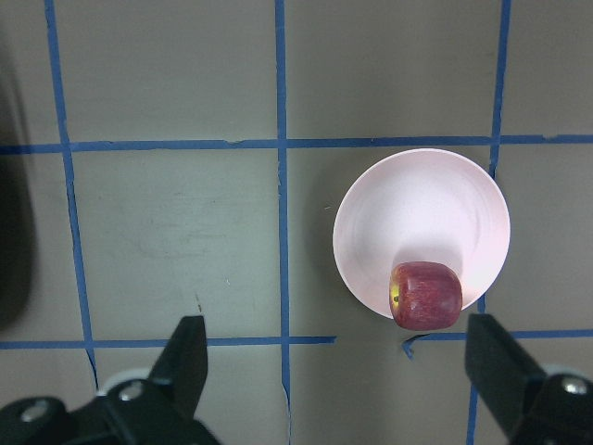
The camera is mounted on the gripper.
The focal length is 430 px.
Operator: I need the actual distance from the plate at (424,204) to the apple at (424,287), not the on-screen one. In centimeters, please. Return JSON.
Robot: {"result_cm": 10}
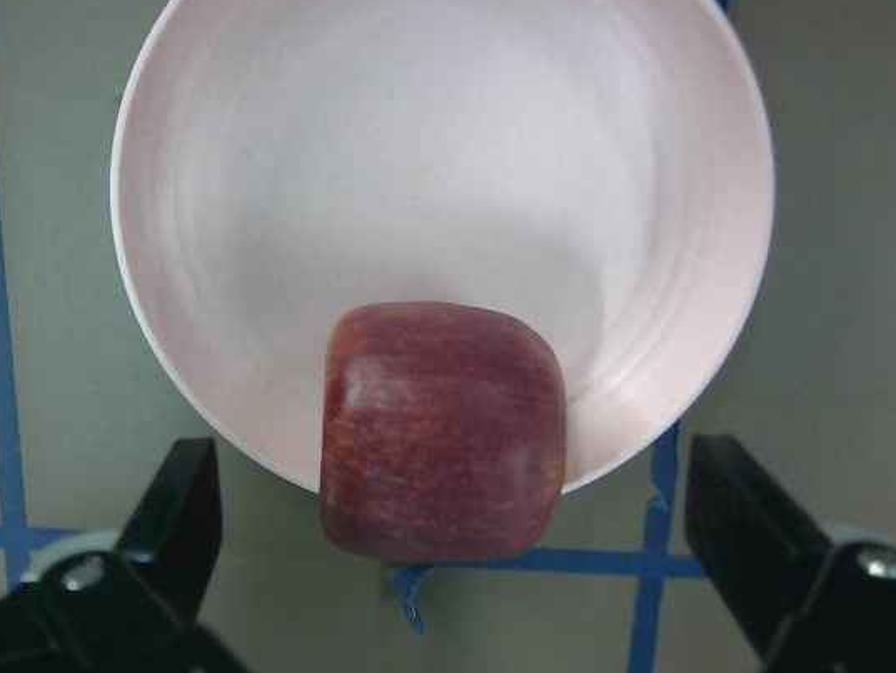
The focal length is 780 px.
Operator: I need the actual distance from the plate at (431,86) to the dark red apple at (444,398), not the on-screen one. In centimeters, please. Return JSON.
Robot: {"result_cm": 10}
